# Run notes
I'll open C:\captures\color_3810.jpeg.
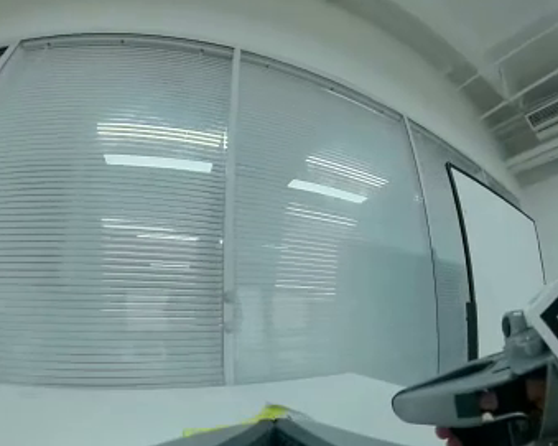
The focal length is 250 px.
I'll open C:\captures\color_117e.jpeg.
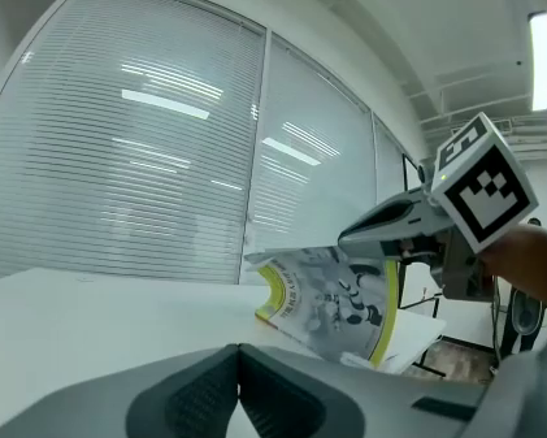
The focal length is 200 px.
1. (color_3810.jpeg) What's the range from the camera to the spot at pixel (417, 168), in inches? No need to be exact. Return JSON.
{"value_in": 54}
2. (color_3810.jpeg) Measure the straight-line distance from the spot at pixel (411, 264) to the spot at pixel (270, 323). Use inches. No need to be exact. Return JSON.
{"value_in": 30}
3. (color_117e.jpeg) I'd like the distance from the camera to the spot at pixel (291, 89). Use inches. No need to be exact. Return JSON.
{"value_in": 40}
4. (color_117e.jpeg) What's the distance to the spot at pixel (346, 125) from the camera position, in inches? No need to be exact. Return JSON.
{"value_in": 51}
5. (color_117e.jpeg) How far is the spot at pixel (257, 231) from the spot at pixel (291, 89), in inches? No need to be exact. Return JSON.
{"value_in": 32}
